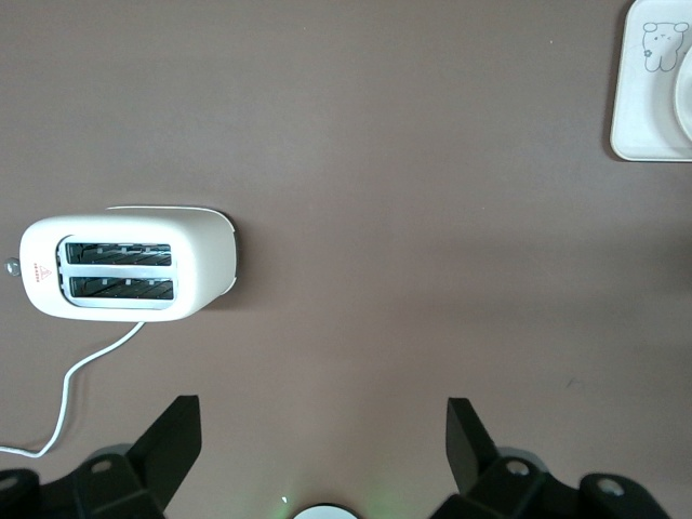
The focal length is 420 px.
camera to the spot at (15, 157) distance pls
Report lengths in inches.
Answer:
Roughly 25.1 in from the viewpoint.
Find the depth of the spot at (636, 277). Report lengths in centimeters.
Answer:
Roughly 63.3 cm from the viewpoint.
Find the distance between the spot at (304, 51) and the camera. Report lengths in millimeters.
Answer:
Somewhere near 594 mm.
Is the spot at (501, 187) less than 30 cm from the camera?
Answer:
No.
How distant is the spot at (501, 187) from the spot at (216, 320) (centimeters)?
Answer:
Somewhere around 48.5 cm.
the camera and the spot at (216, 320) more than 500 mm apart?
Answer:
Yes.
